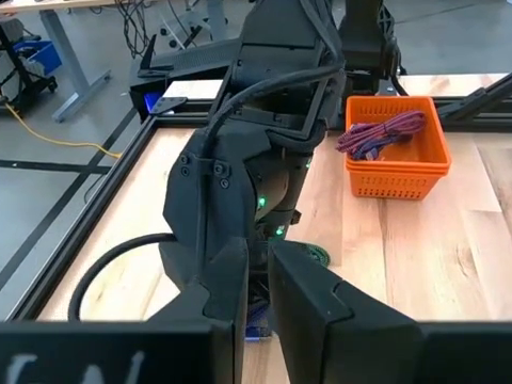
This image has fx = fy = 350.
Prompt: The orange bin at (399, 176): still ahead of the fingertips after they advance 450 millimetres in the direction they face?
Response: Nope.

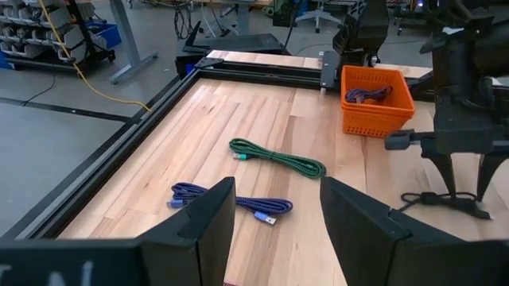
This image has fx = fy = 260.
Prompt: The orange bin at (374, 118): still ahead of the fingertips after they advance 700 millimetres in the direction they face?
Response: Nope.

